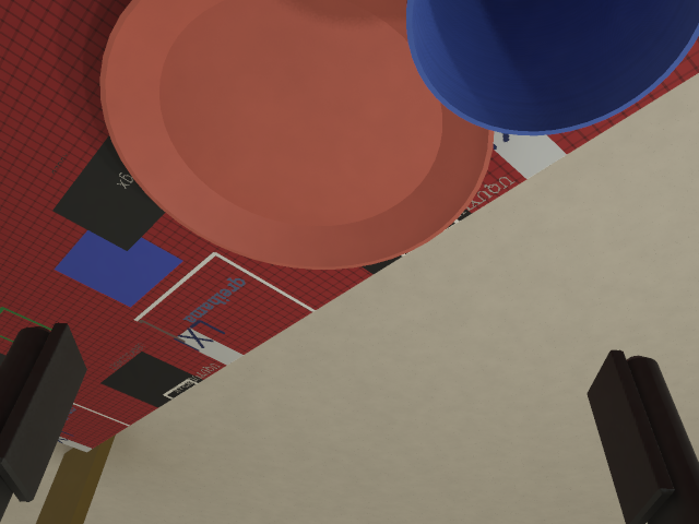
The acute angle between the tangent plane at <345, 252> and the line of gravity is 57 degrees.
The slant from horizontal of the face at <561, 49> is 87 degrees.
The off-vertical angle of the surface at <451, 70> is 2 degrees.
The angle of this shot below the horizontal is 40 degrees.
